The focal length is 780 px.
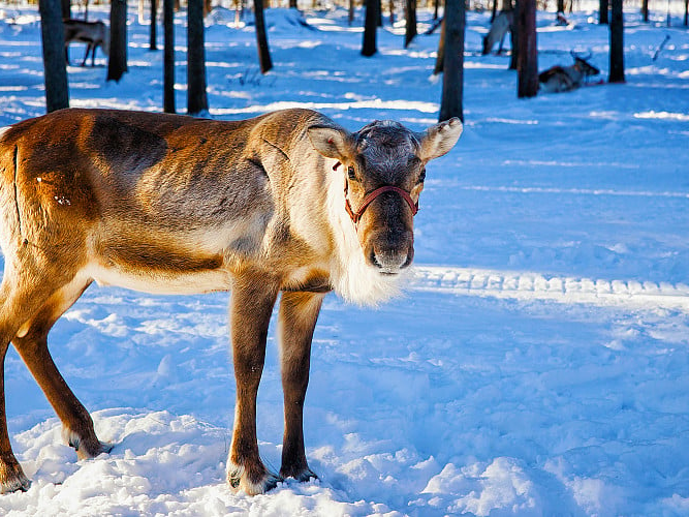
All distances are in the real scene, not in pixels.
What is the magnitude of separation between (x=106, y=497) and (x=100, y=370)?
6.06 feet

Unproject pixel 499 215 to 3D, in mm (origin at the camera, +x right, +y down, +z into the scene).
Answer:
(1850, -512, 9327)

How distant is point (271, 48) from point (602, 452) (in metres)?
28.6

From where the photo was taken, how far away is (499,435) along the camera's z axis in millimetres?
4495

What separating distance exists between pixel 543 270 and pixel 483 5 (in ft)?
198

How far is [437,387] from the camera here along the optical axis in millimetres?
5104

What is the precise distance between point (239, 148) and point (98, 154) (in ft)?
2.43

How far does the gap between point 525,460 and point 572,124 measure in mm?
12761

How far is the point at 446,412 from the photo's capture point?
4.76 m

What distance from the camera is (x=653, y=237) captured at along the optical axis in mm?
8316

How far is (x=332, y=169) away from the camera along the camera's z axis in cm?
378

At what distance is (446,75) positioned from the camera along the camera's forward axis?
15116mm

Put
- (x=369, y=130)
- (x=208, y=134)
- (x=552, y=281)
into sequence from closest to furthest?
1. (x=369, y=130)
2. (x=208, y=134)
3. (x=552, y=281)

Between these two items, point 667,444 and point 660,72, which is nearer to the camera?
point 667,444

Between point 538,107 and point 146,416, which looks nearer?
point 146,416

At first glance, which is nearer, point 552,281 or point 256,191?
point 256,191

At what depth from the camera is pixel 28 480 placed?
13.3ft

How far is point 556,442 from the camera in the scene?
4445 mm

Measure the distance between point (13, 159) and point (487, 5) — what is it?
63.3 m

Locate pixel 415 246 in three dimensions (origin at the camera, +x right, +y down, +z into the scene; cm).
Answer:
(74, -12, 808)

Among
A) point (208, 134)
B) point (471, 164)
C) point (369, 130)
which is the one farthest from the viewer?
point (471, 164)

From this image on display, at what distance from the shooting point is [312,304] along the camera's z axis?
424cm

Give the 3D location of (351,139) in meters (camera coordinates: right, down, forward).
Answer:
(0.03, -0.53, 3.50)
